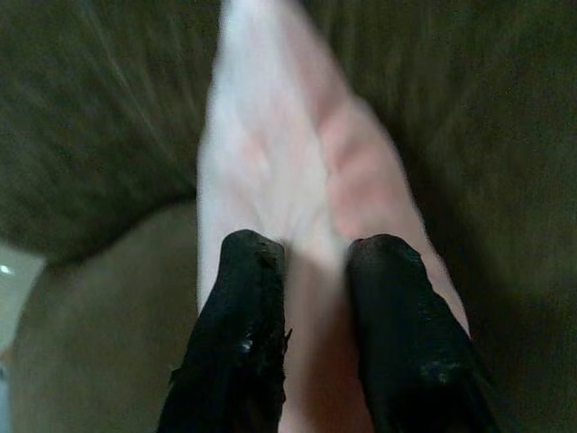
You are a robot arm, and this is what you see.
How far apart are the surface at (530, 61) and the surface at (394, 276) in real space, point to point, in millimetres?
222

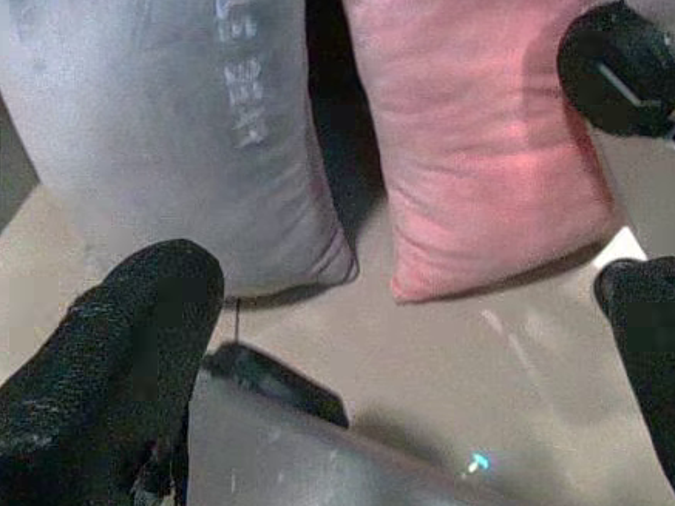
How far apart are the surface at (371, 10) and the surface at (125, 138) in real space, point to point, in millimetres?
182

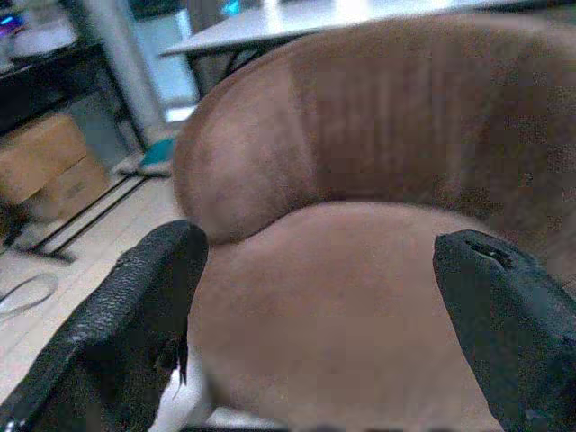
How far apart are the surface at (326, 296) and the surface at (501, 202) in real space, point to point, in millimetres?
359

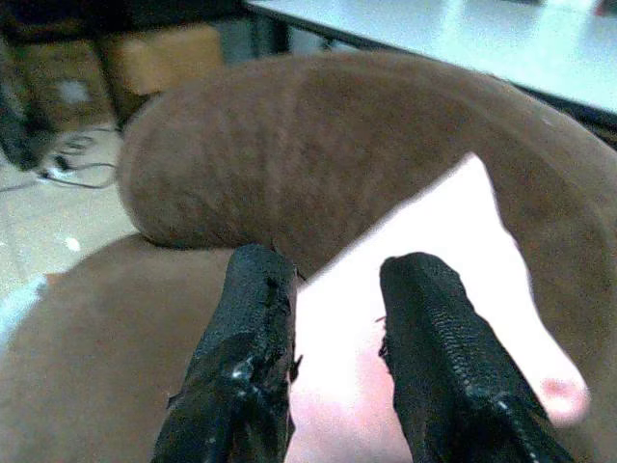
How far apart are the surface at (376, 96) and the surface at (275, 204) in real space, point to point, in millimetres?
238

